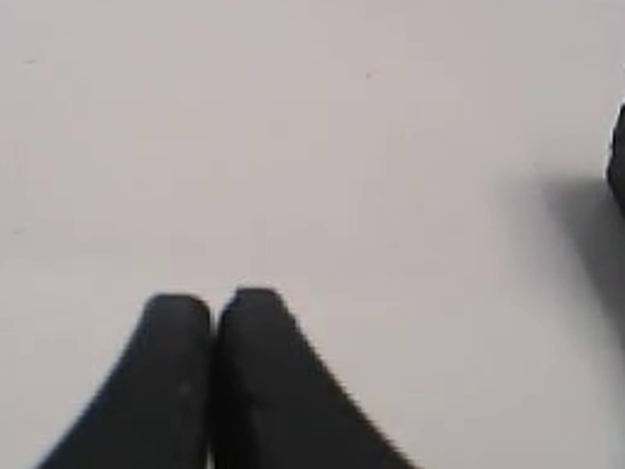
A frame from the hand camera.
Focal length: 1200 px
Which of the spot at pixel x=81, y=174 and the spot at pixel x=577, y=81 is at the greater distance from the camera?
the spot at pixel x=577, y=81
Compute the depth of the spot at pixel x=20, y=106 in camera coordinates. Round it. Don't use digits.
fifty-two centimetres
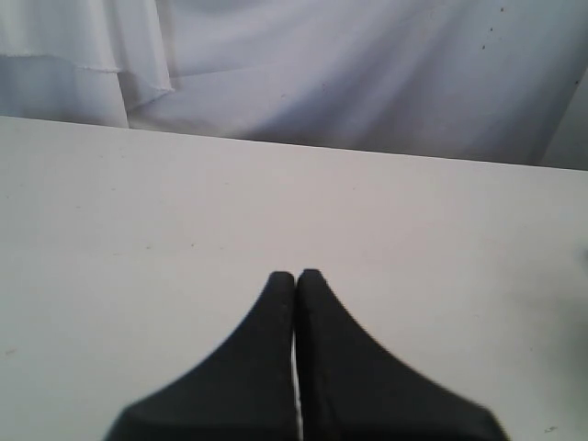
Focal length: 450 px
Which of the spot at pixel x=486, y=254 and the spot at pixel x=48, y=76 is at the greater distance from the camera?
the spot at pixel x=48, y=76
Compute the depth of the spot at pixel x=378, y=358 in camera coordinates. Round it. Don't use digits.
seven centimetres
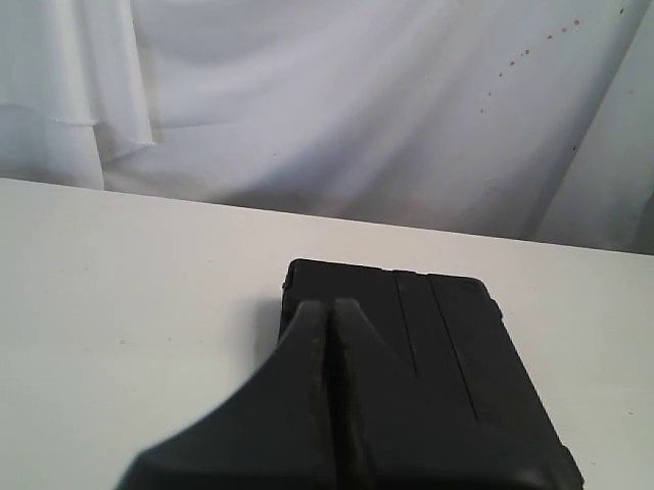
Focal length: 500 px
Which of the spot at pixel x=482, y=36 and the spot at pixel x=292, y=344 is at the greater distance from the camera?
the spot at pixel x=482, y=36
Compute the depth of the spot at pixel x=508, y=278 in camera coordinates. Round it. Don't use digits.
sixty-five centimetres
